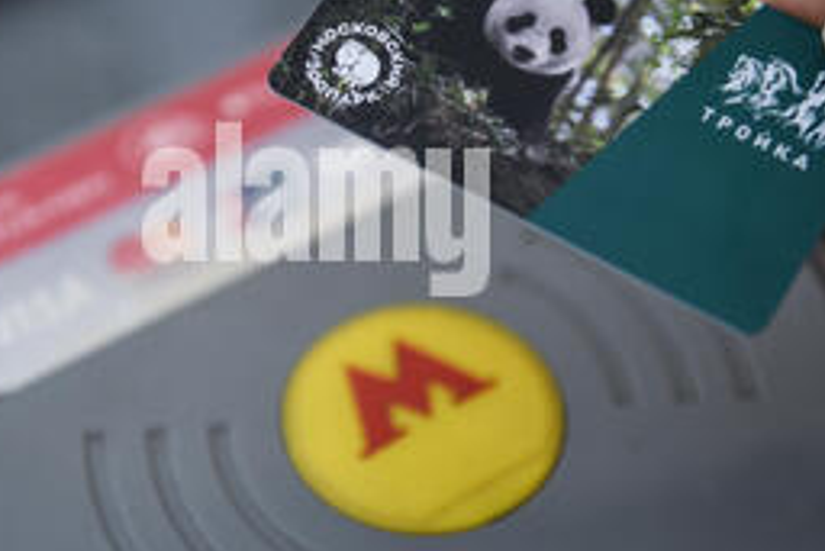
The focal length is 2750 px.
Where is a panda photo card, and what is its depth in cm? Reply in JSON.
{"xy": [588, 88], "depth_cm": 43.4}
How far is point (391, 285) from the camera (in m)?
0.473
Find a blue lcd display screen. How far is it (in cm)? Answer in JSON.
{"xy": [53, 46], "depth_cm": 52.8}
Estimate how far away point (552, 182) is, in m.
0.430
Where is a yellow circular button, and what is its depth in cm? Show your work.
Position in the image: (423, 420)
Edge pixels: (285, 410), (562, 426)
Apparent span = sqrt((562 - 285)^2 + (426 - 410)^2) = 277 px
True span: about 4.6 cm
Depth = focal length * true span / apparent span = 2750 * 4.6 / 277 = 45.7 cm
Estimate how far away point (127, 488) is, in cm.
45.2
